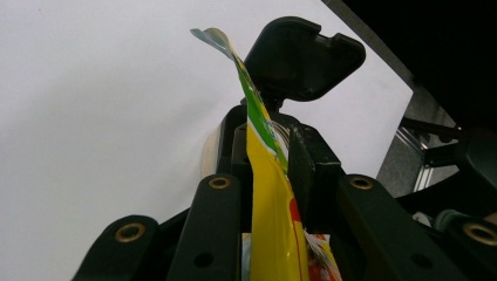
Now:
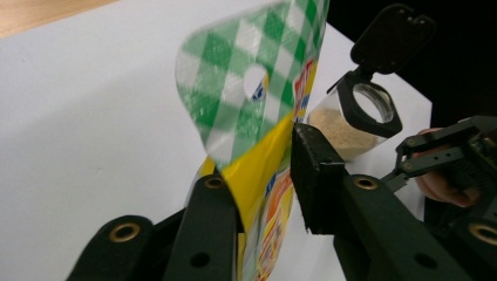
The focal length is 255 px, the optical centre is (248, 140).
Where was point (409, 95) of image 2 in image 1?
[383, 84]
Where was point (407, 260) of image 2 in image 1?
on the gripper
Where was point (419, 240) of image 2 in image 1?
on the gripper
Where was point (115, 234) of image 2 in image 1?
on the gripper
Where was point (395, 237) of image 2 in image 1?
on the gripper
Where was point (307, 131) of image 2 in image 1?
on the gripper
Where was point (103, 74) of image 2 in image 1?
out of view
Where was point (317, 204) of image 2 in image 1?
on the gripper
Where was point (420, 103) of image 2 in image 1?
[395, 95]
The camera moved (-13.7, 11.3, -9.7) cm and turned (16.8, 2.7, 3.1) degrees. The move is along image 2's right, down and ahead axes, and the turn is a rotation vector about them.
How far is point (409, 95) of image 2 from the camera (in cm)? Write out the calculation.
Same point in image 1: (383, 84)
Lens distortion: small
Without the rotation = (383, 84) rotated by (-16.8, -2.7, -3.1) degrees = (364, 154)
Parallax in y = 154 - 95 = 59 px
Pixels from centre = 154 - 140 = 14 px
Depth = (focal length · move down - pixels from centre · move ahead) / parallax = (255 · 11.3 - 14 · (-9.7)) / 59 = (2881.5 - (-135.8)) / 59 = 3017.3 / 59 = 51.1 cm
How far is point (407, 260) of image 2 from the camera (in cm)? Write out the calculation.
Same point in image 1: it moves with the camera, so can't triangulate
Estimated depth ≈ 4.9 cm
